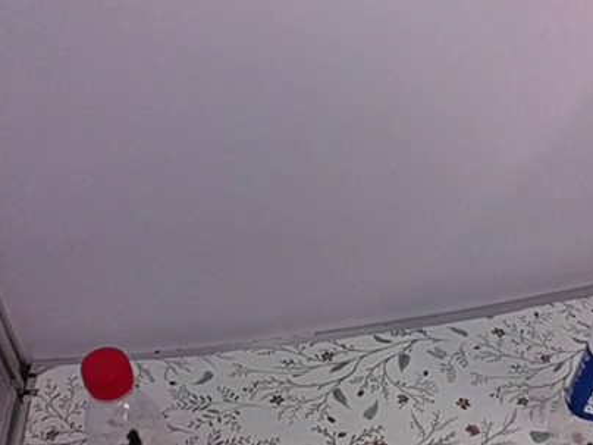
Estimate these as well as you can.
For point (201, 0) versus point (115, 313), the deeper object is point (115, 313).
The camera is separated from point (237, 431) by 50.2 cm.
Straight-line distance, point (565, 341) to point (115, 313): 59.7 cm.
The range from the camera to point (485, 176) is 58.9 cm.
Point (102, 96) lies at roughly 46.4 cm from the camera.
